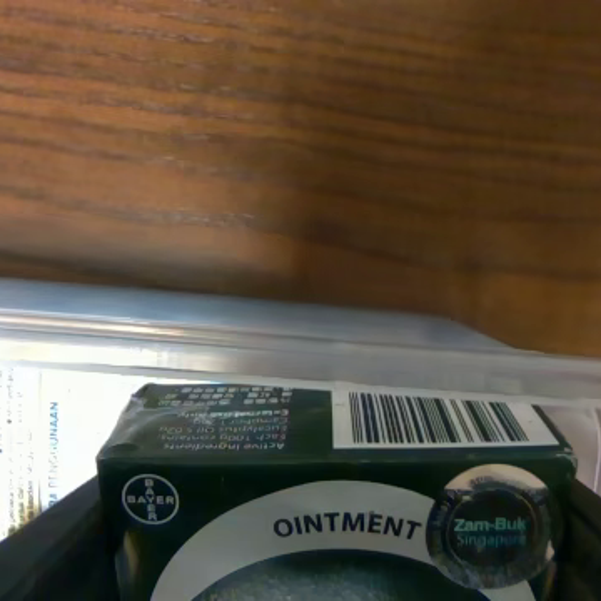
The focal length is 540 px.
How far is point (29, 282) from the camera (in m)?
0.16
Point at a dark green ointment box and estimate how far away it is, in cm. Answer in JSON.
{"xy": [294, 493], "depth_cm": 7.0}
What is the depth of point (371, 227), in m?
0.16
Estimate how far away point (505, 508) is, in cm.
7.1
